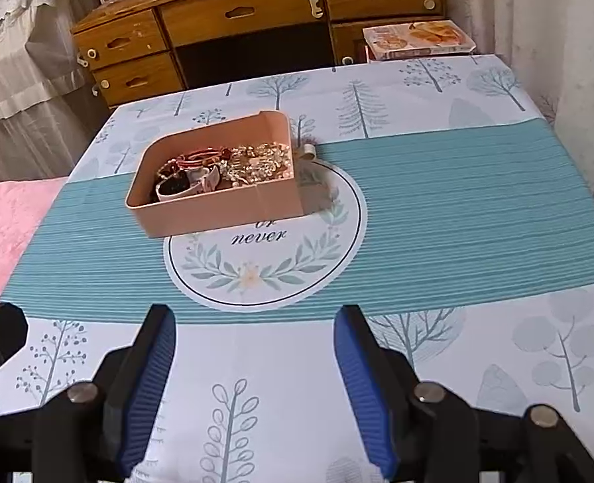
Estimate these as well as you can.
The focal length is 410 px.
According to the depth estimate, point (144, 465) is 0.25 metres from the camera.
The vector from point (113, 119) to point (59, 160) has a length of 0.97 metres.
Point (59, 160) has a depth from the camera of 1.38 metres.
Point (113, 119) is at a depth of 0.63 metres.
